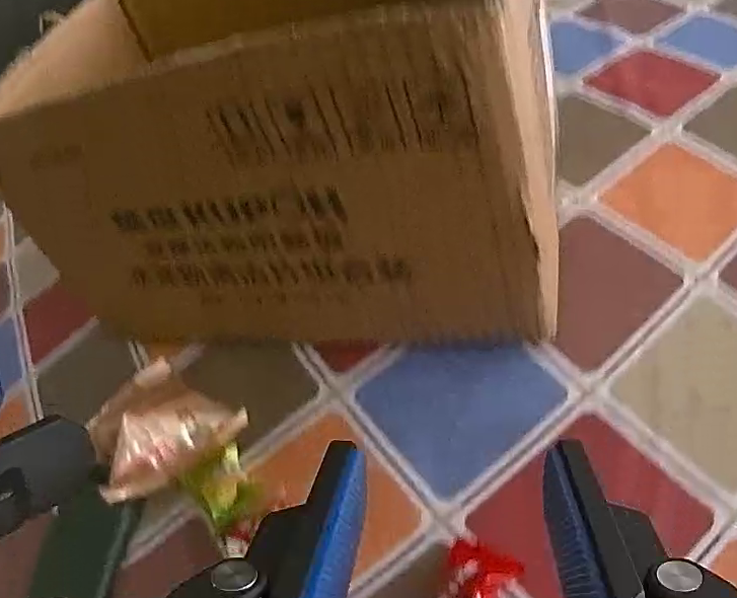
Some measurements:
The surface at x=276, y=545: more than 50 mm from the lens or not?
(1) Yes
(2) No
1
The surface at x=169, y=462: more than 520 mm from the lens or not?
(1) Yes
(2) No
2
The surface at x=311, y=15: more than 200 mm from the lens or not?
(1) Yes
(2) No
1
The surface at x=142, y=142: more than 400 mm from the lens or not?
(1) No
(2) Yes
1
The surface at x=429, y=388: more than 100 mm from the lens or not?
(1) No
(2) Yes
2
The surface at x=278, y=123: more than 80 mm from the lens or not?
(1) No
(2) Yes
2
